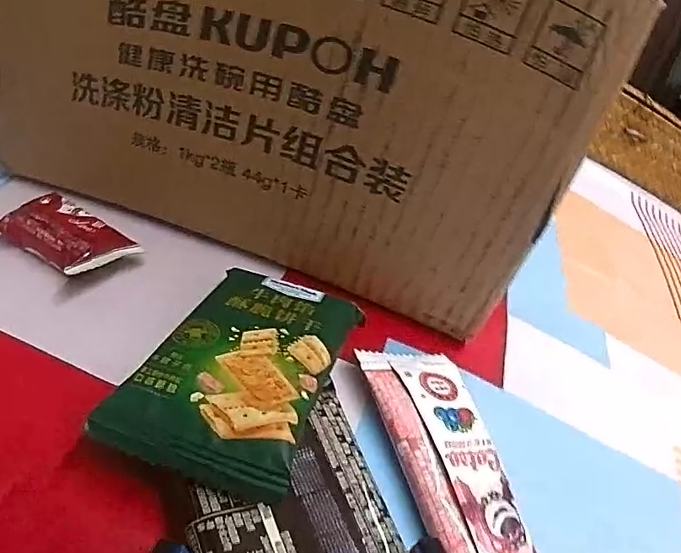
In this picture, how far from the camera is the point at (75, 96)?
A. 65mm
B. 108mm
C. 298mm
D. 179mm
D.
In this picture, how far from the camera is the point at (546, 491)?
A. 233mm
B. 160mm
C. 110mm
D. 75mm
B.
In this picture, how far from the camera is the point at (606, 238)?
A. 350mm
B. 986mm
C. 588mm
A.
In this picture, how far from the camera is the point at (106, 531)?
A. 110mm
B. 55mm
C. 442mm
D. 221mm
A.
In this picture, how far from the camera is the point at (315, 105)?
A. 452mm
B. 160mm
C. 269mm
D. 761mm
B.
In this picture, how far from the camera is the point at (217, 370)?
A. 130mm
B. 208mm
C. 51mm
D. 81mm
A.
